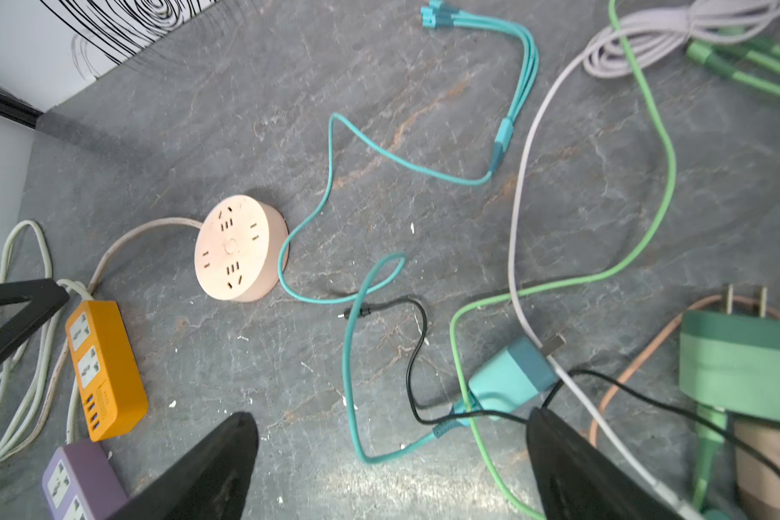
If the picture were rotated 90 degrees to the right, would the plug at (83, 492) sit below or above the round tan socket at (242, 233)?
Above.
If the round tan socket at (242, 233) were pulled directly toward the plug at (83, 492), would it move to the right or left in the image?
Left.
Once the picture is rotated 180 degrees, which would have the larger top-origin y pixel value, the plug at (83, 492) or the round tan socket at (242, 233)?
The round tan socket.
